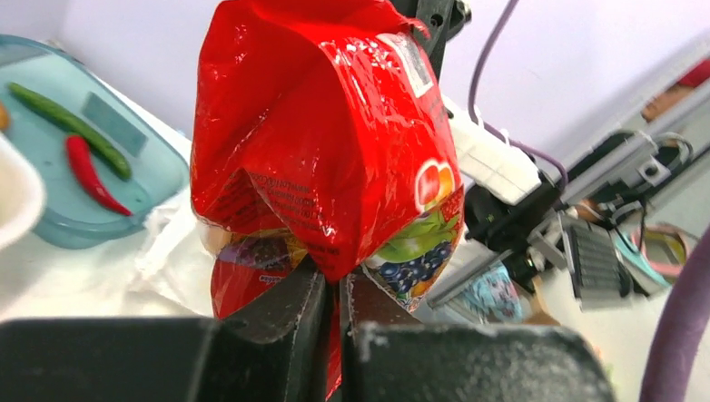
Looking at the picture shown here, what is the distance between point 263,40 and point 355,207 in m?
0.058

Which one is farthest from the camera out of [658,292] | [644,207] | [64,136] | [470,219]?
[658,292]

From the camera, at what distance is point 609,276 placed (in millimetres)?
923

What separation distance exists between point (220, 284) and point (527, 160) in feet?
1.407

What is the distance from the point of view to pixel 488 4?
721mm

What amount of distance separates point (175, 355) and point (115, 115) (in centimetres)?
75.3

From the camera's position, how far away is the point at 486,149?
0.436 meters

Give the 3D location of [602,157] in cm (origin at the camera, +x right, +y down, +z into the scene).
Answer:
(53.5, -9.4, 85.0)

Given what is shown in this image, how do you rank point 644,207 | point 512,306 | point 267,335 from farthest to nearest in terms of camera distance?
point 512,306 > point 644,207 > point 267,335

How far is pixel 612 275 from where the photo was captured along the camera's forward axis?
94.0cm

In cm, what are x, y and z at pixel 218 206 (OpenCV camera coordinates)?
(-4.5, 0.2, 12.8)

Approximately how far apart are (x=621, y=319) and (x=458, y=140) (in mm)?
2717

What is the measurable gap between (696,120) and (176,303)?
37.61 inches

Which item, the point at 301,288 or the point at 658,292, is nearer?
the point at 301,288

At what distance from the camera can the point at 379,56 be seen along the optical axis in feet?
0.402

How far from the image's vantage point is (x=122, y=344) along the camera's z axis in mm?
32

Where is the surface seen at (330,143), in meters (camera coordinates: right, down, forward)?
(-0.007, -0.016, 0.110)

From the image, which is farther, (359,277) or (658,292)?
(658,292)

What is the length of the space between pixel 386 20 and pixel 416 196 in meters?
0.058

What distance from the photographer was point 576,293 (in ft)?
2.493

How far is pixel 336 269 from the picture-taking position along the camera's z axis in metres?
0.110

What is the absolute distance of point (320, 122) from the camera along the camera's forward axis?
11.2 cm

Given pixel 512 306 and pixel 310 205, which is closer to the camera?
pixel 310 205
